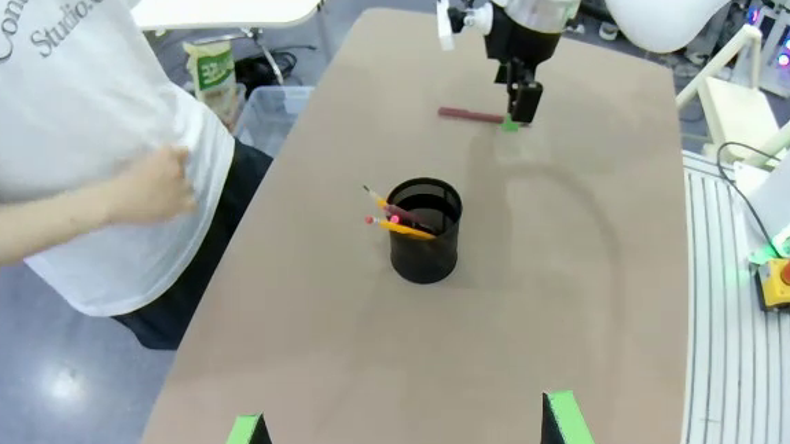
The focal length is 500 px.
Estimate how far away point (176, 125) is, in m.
0.664
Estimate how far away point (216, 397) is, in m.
0.538
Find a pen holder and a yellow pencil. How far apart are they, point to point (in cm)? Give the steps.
Pen holder: pixel (422, 260), depth ≈ 55.4 cm
Yellow pencil: pixel (392, 226), depth ≈ 52.2 cm
Offset in the image plane ≈ 4.8 cm
Depth offset = 55.4 - 52.2 = 3.2 cm
Distance = √(offset in the image plane² + depth offset²) = √(4.8² + 3.2²) = 5.8 cm
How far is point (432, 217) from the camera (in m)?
0.583
